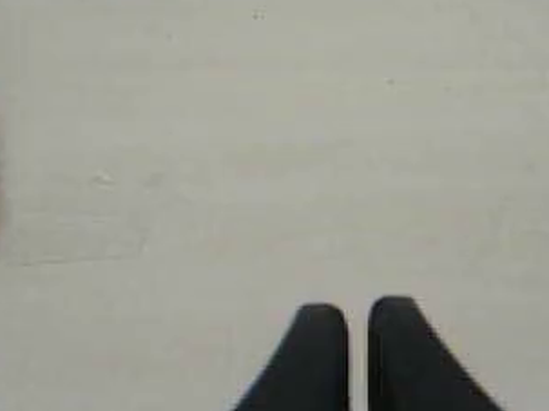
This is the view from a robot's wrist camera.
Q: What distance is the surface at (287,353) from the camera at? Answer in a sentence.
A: From the lens, the surface at (287,353) is about 0.100 m away.
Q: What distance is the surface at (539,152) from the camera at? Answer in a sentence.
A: From the lens, the surface at (539,152) is about 0.499 m away.
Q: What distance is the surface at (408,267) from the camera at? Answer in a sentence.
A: From the lens, the surface at (408,267) is about 0.423 m away.
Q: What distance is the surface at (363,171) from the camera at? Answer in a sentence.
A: From the lens, the surface at (363,171) is about 0.487 m away.
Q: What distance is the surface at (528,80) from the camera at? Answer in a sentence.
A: From the lens, the surface at (528,80) is about 0.565 m away.
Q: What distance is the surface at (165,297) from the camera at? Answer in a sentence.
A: From the lens, the surface at (165,297) is about 0.411 m away.
